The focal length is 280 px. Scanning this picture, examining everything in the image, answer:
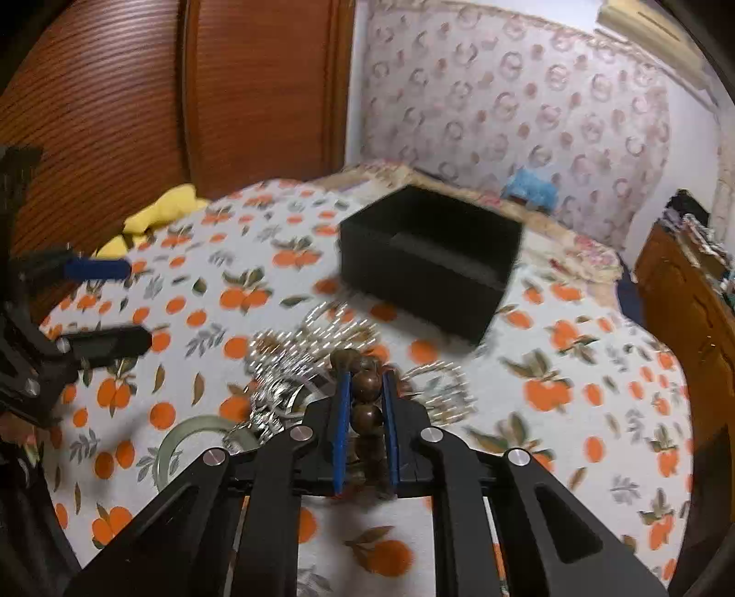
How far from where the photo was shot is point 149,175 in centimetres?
59.8

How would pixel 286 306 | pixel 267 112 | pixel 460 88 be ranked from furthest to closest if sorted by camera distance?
pixel 460 88
pixel 267 112
pixel 286 306

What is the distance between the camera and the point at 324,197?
1.225 ft

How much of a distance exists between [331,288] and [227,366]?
4.21 inches

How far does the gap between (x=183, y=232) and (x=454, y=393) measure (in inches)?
14.29

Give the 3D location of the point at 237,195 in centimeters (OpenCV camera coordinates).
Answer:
(-20.2, -17.9, 38.7)

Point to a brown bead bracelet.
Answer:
(363, 368)

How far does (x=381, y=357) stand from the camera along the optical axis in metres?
0.19

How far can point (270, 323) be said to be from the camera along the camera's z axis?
20.6 cm

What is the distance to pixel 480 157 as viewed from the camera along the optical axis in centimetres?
169.1

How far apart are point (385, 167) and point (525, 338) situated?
1.33 metres

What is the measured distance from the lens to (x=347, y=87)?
168.6cm

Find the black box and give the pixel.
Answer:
(427, 262)

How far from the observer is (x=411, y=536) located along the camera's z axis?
108 millimetres

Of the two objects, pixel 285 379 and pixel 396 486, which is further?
pixel 285 379

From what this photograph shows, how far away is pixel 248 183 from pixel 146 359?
0.97 m

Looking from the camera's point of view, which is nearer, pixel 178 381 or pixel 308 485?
pixel 308 485

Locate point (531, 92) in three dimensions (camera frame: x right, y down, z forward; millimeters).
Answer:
(1089, -1426, 1201)

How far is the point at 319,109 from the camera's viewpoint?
3.407ft
